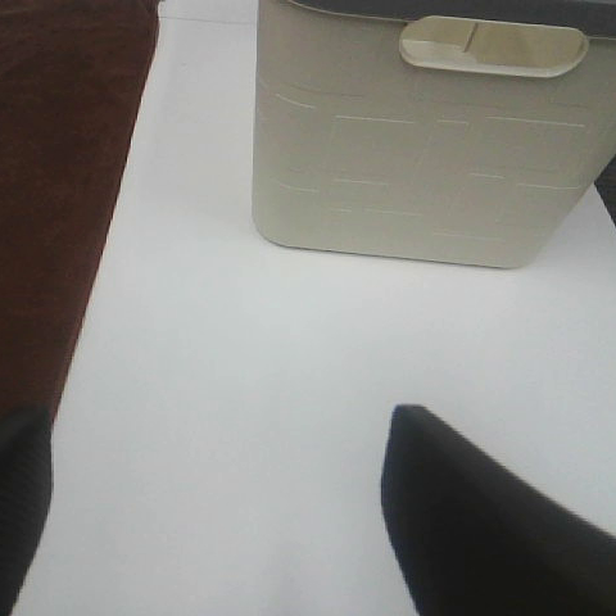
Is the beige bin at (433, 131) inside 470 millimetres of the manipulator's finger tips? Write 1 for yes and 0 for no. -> 1
